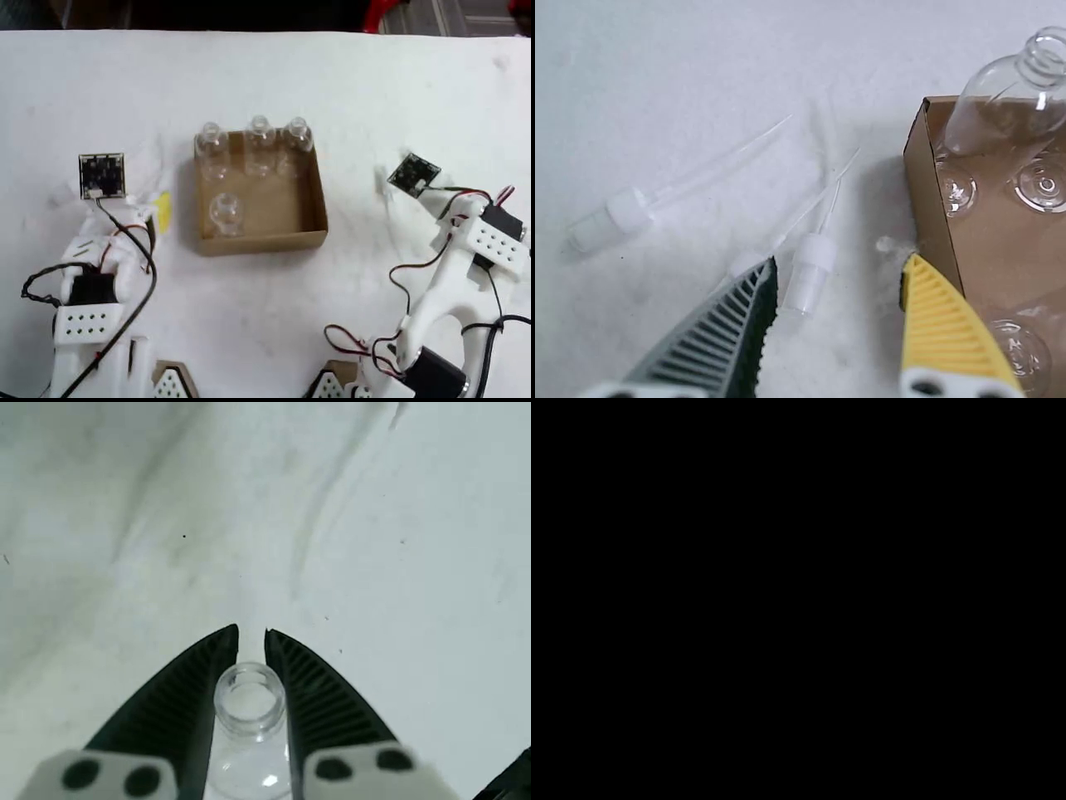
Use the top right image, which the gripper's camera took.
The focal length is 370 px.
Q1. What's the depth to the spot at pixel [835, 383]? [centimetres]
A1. It's 17.9 cm away.

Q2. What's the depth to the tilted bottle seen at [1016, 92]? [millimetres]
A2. Maybe 148 mm.

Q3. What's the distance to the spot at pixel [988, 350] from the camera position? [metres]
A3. Around 0.085 m.

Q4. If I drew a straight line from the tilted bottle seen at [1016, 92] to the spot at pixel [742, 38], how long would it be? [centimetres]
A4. 20.6 cm or so.

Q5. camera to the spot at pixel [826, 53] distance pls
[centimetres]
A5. It's about 27.9 cm away.

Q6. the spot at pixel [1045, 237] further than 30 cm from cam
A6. no

